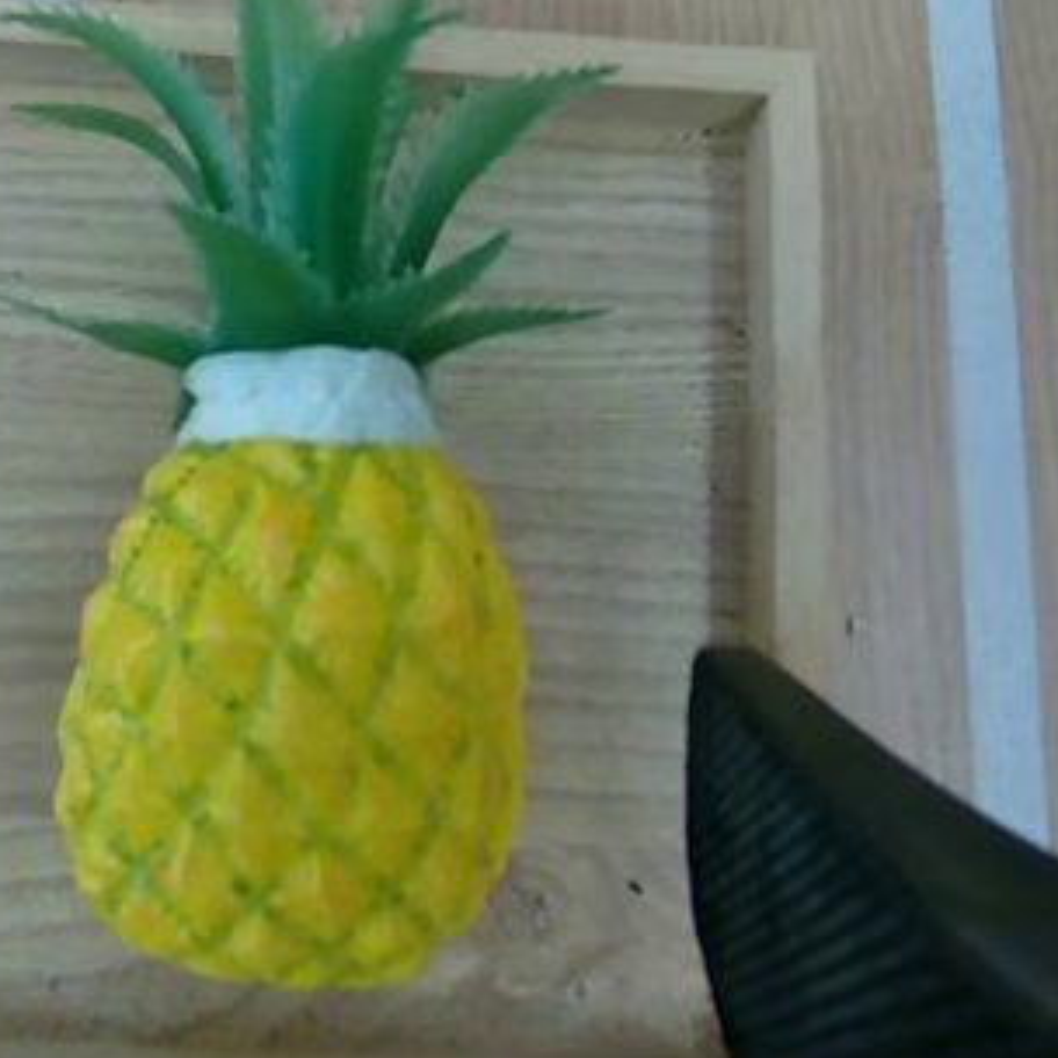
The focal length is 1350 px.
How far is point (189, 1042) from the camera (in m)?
0.189
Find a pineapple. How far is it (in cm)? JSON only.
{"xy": [290, 795], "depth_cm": 14.4}
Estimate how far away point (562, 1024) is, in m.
0.192
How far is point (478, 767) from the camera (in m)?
0.153
